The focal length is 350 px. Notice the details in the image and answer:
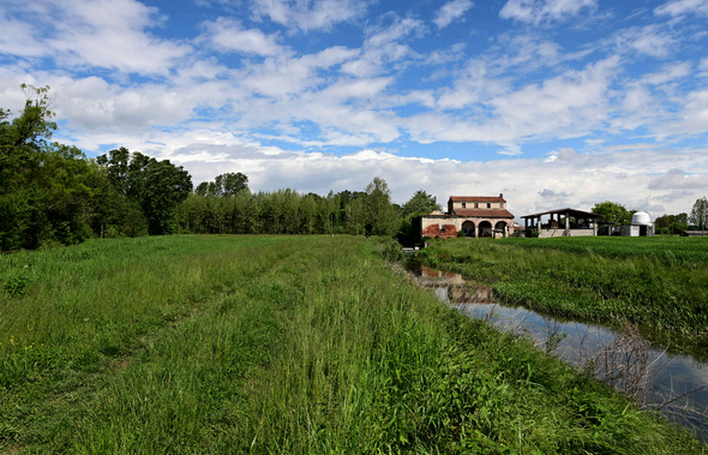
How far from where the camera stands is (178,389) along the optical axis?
4.21m

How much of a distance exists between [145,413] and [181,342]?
2.35m

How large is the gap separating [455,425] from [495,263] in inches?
786

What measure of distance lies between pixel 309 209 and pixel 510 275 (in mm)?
56909

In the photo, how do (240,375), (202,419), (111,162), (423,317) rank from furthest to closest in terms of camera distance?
(111,162) → (423,317) → (240,375) → (202,419)

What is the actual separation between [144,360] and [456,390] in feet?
15.9

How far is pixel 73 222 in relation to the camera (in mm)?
34833

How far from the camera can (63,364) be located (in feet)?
17.9

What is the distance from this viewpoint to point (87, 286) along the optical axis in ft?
29.8

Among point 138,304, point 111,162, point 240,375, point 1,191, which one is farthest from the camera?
point 111,162

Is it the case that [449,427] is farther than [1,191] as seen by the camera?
No

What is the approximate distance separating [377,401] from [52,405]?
3.98 metres

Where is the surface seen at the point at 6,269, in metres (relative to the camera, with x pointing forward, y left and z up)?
(11.00, 10.68, -1.29)

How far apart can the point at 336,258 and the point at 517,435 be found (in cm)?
1570

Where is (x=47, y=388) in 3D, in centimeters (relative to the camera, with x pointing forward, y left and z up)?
(477, 406, -213)

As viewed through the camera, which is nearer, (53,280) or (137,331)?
(137,331)

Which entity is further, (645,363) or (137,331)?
(137,331)

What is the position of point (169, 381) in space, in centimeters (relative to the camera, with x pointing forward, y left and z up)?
(439, 226, -189)

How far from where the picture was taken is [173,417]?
149 inches

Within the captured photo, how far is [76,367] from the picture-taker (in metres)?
5.43

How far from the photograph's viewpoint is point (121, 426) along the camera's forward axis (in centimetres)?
340

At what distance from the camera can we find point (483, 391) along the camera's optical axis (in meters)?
3.99

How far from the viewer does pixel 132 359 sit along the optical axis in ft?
18.9
